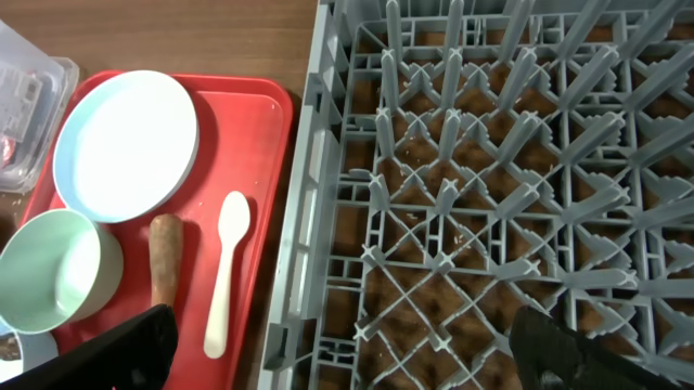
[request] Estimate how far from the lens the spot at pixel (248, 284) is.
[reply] Approx. 0.334 metres.
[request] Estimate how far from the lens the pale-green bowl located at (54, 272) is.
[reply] Approx. 0.374 metres.
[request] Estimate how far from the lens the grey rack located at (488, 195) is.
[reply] Approx. 0.310 metres.
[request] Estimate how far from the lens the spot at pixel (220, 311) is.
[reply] Approx. 0.333 metres.
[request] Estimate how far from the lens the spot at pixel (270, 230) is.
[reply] Approx. 0.355 metres.
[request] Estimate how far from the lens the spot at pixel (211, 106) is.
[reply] Approx. 0.411 metres.
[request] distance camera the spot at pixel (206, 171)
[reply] Approx. 0.388 metres.
